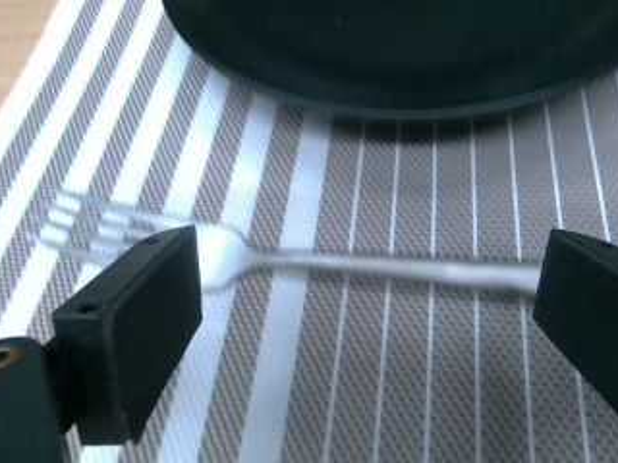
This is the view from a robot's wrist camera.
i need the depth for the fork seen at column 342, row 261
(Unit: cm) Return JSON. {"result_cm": 13.0}
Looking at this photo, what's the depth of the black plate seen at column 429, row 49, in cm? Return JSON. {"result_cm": 16.5}
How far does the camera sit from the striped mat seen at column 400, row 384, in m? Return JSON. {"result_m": 0.116}
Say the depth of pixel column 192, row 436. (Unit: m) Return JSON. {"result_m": 0.119}
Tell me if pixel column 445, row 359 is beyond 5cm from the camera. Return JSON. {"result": true}
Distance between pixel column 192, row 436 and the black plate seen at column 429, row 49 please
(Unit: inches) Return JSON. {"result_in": 6.3}
